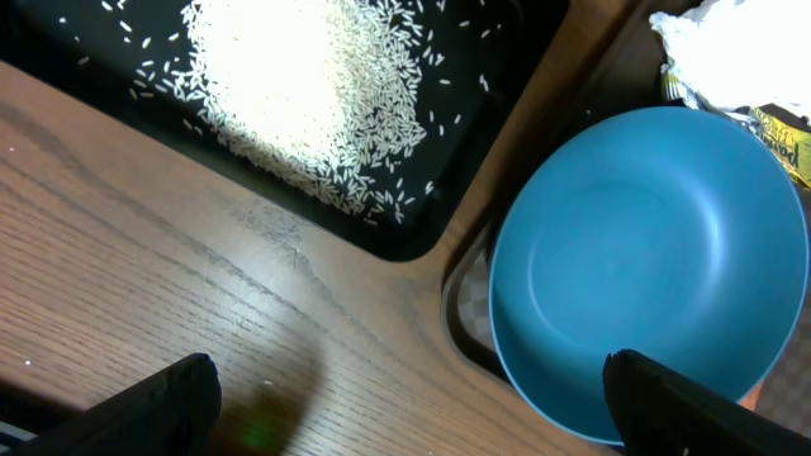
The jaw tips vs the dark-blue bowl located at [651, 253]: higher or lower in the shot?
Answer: Lower
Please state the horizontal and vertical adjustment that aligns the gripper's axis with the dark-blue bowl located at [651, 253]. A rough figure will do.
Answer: Right: 17 cm / down: 7 cm
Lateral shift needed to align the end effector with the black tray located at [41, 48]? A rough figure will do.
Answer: Left: 20 cm
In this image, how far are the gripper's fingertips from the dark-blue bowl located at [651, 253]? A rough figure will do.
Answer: Around 25 cm
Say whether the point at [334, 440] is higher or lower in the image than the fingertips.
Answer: Lower
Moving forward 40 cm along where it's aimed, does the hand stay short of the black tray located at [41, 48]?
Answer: No
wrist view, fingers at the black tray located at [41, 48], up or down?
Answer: Up
